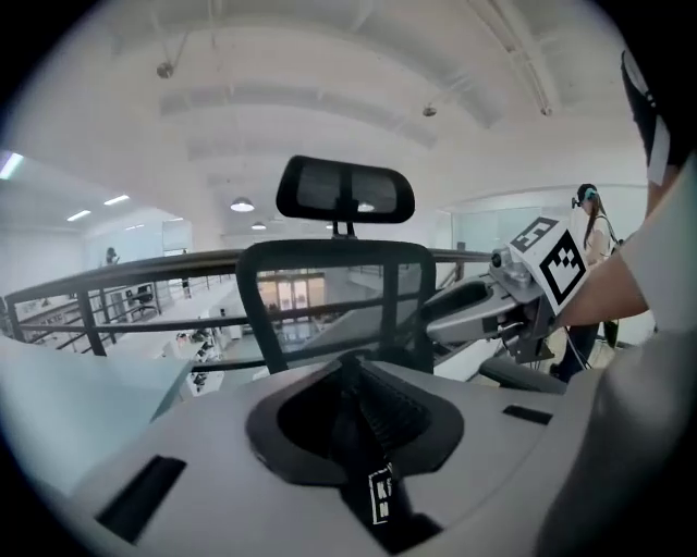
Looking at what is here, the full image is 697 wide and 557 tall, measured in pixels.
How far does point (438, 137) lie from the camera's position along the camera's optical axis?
295.8cm

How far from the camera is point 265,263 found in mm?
331

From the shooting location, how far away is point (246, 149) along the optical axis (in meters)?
2.85

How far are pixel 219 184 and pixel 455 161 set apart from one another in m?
6.29

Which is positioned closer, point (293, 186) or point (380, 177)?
point (293, 186)

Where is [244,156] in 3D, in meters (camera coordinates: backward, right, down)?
(-3.010, -2.521, -2.974)

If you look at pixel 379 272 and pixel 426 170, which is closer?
pixel 379 272

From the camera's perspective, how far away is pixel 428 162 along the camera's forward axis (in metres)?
3.63

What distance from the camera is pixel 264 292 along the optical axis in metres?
0.33

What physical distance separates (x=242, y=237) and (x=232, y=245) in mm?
518

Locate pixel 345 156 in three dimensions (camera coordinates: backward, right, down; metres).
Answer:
(-3.672, -0.092, -3.194)

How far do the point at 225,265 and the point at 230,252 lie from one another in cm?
4.3

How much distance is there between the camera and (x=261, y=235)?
632.4 cm

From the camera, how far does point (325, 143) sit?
3.17 meters

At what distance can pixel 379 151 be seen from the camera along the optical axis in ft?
11.66

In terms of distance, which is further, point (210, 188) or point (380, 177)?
point (210, 188)

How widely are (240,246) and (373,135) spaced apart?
6.24 metres

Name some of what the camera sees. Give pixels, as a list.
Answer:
- label (381,496)
